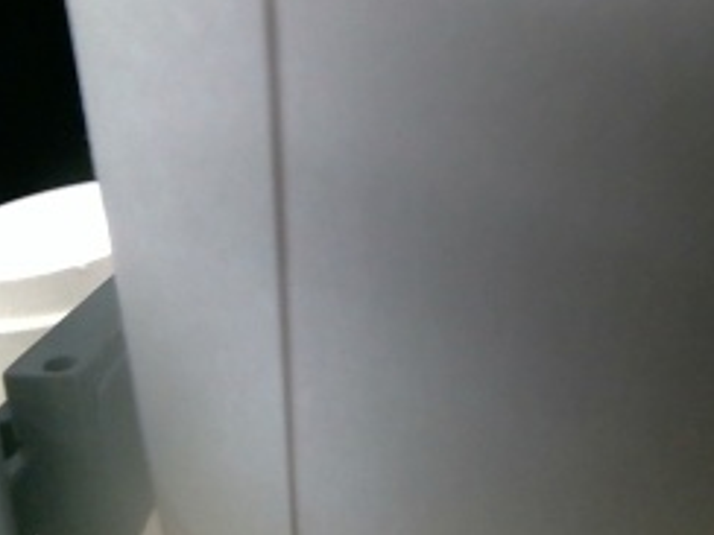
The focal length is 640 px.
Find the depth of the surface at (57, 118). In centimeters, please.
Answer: Its depth is about 114.0 centimeters.
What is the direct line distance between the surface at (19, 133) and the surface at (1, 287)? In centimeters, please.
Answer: ~111.8 centimeters
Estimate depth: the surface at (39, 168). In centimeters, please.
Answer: The surface at (39, 168) sits about 113.6 centimeters away.
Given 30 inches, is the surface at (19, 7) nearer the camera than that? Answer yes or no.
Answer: no
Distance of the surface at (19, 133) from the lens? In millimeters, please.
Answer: Maybe 1104 millimeters.
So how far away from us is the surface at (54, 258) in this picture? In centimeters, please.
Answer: It's 13.7 centimeters away.
